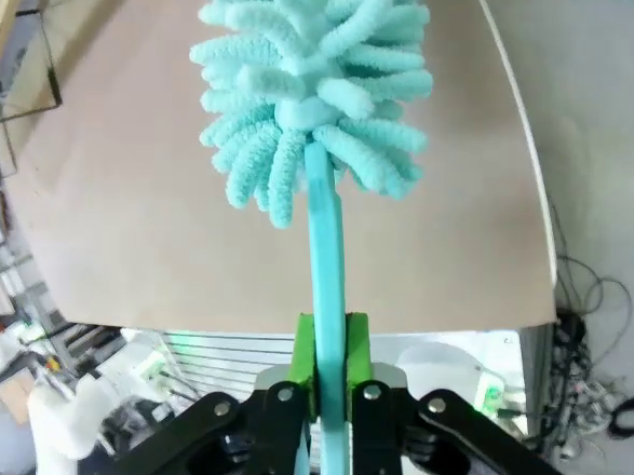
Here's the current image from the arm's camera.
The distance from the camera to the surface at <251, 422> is 4 inches.
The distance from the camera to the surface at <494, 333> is 17 inches.
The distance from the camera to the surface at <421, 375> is 19 inches.
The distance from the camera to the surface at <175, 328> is 23 inches.
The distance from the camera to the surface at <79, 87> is 19 inches.
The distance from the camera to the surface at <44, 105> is 22 inches.
